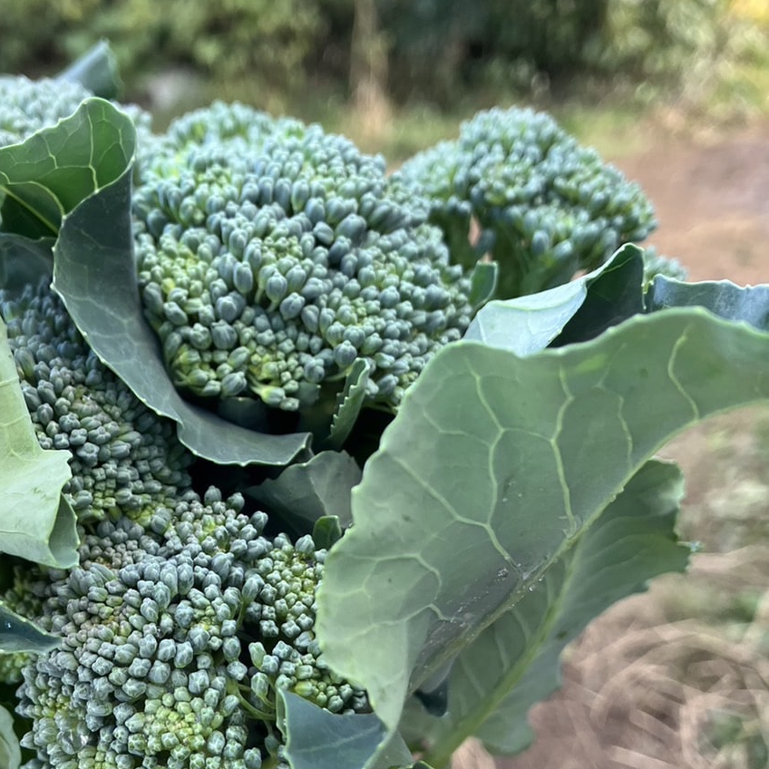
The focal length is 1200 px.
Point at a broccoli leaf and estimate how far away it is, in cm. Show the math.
Location: (560, 614)
Opposite edges: (432, 762), (681, 474)
Size in the image = sqrt((681 - 432)**2 + (762 - 474)**2) = 381 px
Real size ~ 7.2 cm
Distance = focal length * real size / size in the image = 1200 * 7.2 / 381 = 22.7 cm
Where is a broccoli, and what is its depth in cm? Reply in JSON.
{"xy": [158, 639], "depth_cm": 17.4}
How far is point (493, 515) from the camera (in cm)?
15.9
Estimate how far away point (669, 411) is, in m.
0.149
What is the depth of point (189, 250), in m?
0.195
